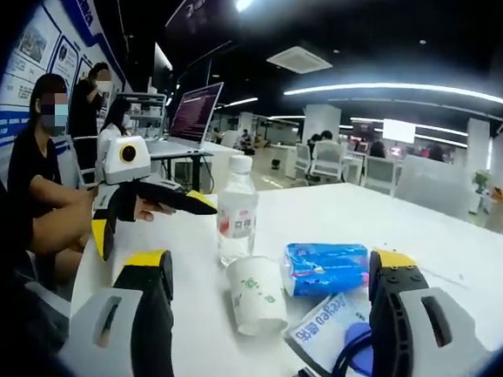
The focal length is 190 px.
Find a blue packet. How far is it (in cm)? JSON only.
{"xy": [318, 268], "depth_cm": 21.6}
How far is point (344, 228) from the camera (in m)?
0.447
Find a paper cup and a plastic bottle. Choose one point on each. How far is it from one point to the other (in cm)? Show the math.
Paper cup: pixel (253, 276), depth ≈ 17.9 cm
Plastic bottle: pixel (238, 198), depth ≈ 24.1 cm
Difference across the image ≈ 8.2 cm
Depth difference = 24.1 - 17.9 = 6.2 cm
Straight-line distance = sqrt(difference across the image^2 + depth difference^2) = sqrt(8.2^2 + 6.2^2) = 10.3 cm
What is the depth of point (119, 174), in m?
0.198
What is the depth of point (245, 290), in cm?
16.5
